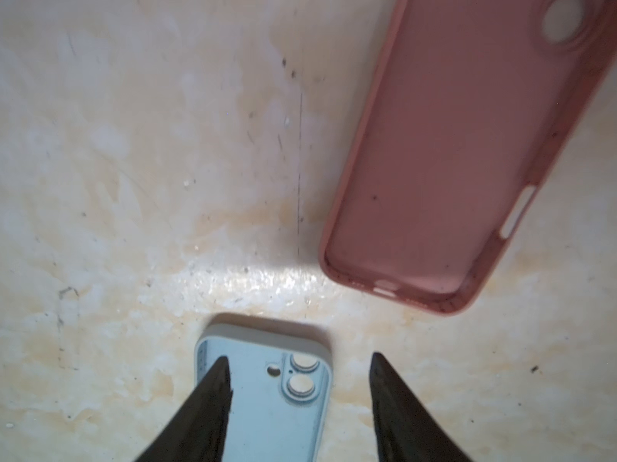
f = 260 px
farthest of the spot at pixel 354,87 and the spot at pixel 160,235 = the spot at pixel 160,235
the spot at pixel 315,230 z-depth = 5 in
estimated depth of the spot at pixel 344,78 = 4 in
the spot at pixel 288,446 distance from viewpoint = 7 in
